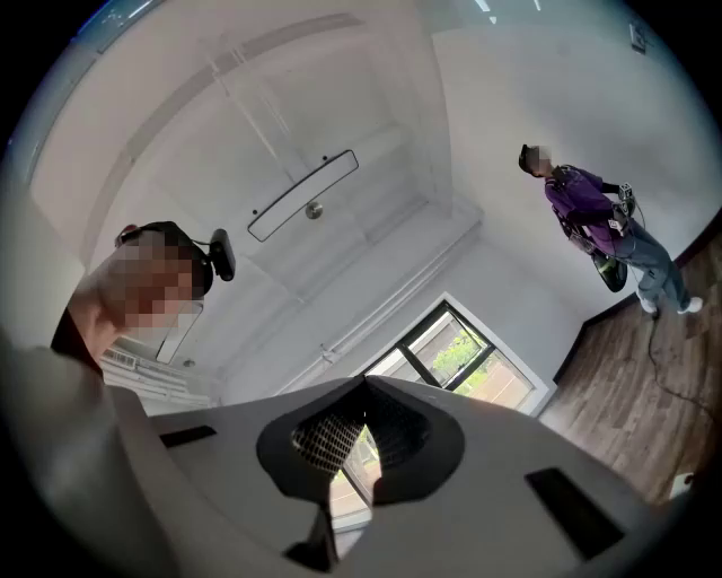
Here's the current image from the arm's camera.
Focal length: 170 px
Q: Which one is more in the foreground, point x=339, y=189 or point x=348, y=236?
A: Point x=339, y=189.
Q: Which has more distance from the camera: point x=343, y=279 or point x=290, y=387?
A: Point x=343, y=279.
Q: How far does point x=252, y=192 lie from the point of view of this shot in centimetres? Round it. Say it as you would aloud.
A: One hundred fifty-four centimetres.
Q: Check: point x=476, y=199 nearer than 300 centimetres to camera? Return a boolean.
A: True
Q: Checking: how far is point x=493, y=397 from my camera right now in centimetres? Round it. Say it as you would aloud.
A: One hundred fifty-nine centimetres.
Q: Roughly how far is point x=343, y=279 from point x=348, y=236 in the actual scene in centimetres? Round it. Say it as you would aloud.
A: Sixty-seven centimetres.
